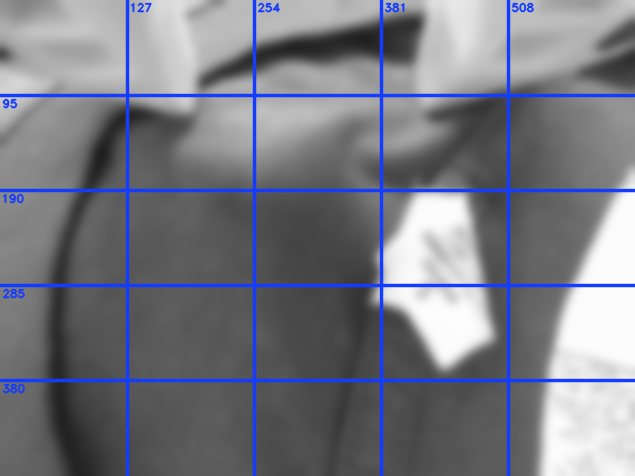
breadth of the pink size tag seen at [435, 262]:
19 mm
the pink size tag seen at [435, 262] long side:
30 mm
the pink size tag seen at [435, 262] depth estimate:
68 mm
